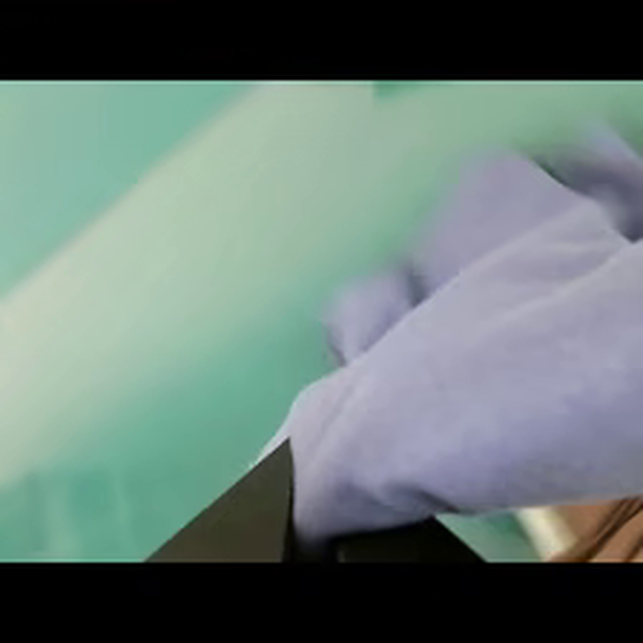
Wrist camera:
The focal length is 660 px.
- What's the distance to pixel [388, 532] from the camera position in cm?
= 11
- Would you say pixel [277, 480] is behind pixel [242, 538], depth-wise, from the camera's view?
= Yep
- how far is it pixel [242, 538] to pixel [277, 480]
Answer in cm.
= 3
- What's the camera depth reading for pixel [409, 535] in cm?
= 11
